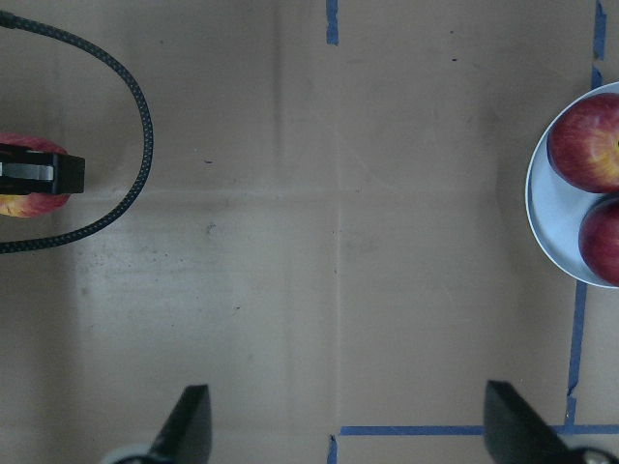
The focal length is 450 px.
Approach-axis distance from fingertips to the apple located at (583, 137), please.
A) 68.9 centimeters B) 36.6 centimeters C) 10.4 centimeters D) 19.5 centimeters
D)
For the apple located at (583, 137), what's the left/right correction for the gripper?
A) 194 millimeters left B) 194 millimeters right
B)
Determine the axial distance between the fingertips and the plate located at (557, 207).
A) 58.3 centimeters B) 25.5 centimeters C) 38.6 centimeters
B)
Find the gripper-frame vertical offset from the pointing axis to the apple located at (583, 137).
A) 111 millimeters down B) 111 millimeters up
B)
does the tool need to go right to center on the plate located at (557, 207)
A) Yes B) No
A)
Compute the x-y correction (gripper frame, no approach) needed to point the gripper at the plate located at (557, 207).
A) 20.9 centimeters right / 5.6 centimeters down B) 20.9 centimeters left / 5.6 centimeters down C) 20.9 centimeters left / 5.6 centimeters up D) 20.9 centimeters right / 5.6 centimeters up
D)
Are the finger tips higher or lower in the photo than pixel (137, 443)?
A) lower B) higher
B)
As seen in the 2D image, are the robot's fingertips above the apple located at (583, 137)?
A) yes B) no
B)
